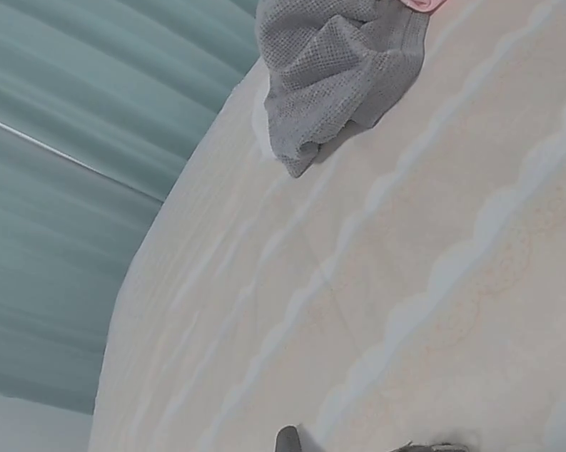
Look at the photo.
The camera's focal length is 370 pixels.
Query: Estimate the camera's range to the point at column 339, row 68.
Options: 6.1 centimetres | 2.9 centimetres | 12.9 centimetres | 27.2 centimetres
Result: 27.2 centimetres
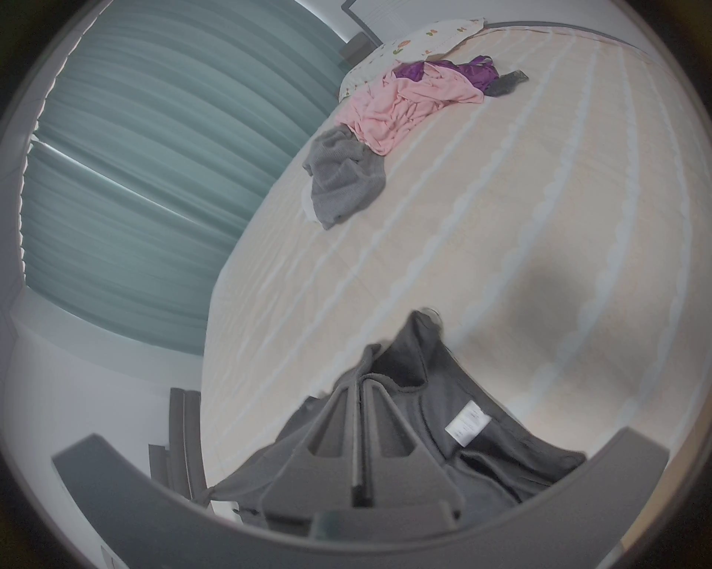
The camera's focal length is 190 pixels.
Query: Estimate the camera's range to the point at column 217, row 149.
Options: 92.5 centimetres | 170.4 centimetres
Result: 92.5 centimetres
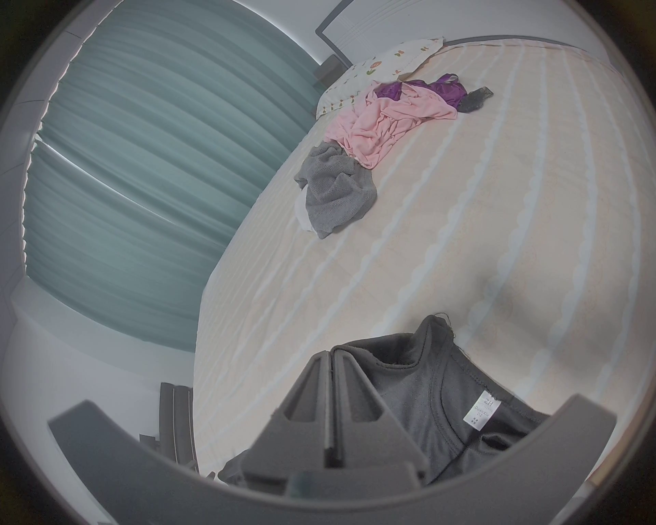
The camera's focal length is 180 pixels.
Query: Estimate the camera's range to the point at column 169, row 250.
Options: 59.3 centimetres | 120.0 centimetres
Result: 120.0 centimetres
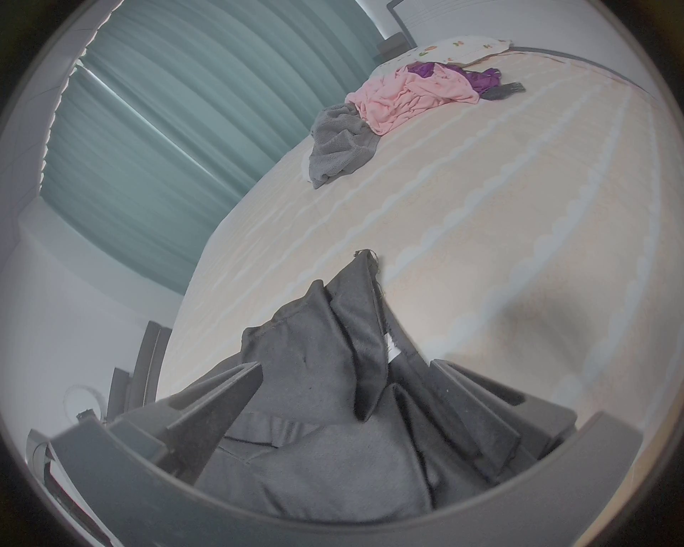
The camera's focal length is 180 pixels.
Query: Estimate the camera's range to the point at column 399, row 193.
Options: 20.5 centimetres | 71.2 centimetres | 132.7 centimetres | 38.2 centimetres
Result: 20.5 centimetres
